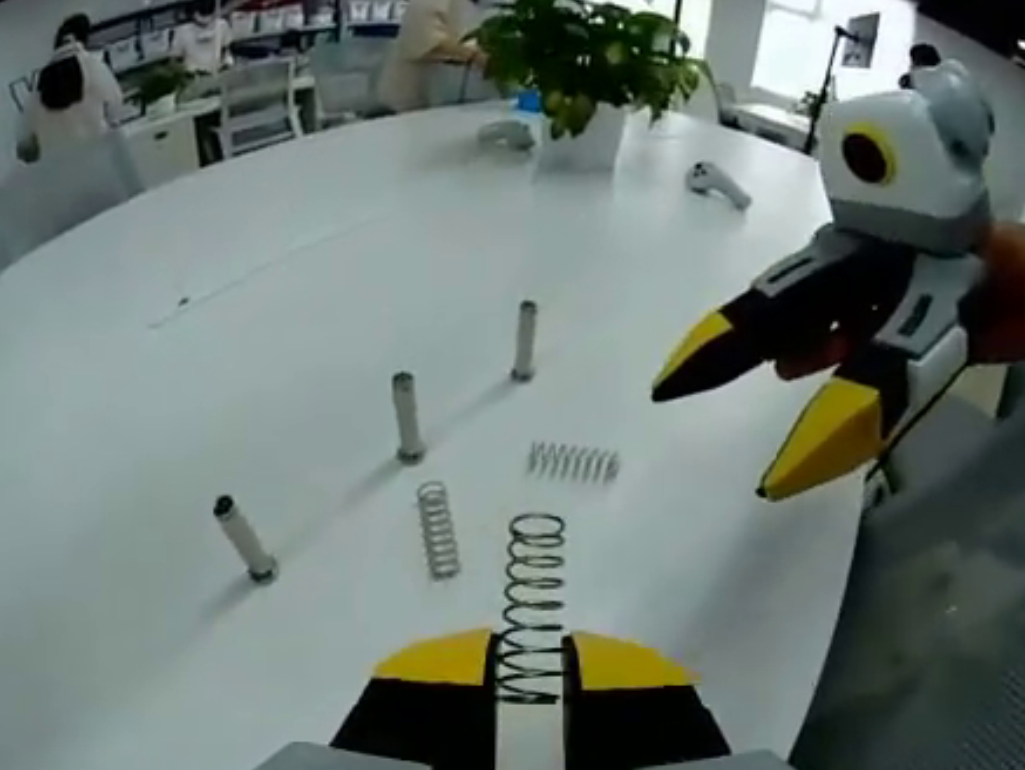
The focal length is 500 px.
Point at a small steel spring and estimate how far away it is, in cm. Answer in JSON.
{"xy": [554, 461], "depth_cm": 29.2}
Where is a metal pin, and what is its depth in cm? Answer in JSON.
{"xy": [261, 562], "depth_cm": 20.3}
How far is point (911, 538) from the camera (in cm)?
23.2
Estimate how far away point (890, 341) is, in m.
0.140
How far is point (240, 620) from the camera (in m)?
0.193
